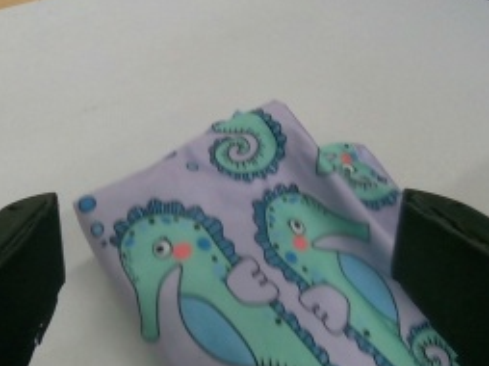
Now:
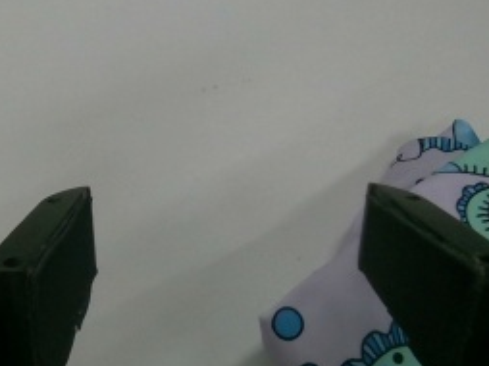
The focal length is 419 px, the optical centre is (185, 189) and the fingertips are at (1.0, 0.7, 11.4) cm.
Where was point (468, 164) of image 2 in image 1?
[221, 127]
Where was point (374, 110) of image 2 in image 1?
[199, 113]
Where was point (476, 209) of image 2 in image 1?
[221, 151]
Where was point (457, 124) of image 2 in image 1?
[236, 112]
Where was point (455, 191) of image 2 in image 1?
[210, 141]
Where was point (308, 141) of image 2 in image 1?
[151, 134]
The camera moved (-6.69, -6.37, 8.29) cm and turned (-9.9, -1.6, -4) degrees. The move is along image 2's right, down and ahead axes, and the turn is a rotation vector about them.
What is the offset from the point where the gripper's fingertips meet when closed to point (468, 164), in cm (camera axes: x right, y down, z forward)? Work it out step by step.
Same point in image 1: (221, 127)
Lens distortion: small
Corrected for the turn = (221, 127) rotated by (9.9, 1.6, 4) degrees = (242, 53)
Disparity in x = 242 - 468 = -226 px
Pixels from centre = 242 - 185 = 57 px
Depth = (focal length × move right - pixels from centre × move ahead) / disparity = (419 × (-6.69) - 57 × 8.29) / (-226) = (-2803.11 - 472.53) / (-226) = -3275.64 / (-226) = 14.5 cm
Right of the camera = (x - centre x) × depth / focal length = (468 - 185) × 14.5 / 419 = 9.8 cm
Down from the camera = (y - centre y) × depth / focal length = (164 - 189) × 14.5 / 419 = -0.9 cm
From the fingertips = (right, down, depth) - fingertips = (9.8, -0.9, 14.5) - (1.0, 0.7, 11.4) = (8.8, -1.6, 3.1) cm
Would closing now pinch that exact spot? no
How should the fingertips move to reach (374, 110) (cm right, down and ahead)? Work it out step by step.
Same point in image 1: (199, 113)
Lens distortion: small
Corrected for the turn = (199, 113) rotated by (9.9, 1.6, 4) degrees = (220, 37)
Disparity in x = 220 - 374 = -154 px
Pixels from centre = 220 - 185 = 35 px
Depth = (focal length × move right - pixels from centre × move ahead) / disparity = (419 × (-6.69) - 35 × 8.29) / (-154) = (-2803.11 - 290.15) / (-154) = -3093.26 / (-154) = 20.1 cm
Right of the camera = (x - centre x) × depth / focal length = (374 - 185) × 20.1 / 419 = 9.1 cm
Down from the camera = (y - centre y) × depth / focal length = (110 - 189) × 20.1 / 419 = -3.8 cm
From the fingertips = (right, down, depth) - fingertips = (9.1, -3.8, 20.1) - (1.0, 0.7, 11.4) = (8.1, -4.5, 8.7) cm
Would closing now pinch that exact spot? no
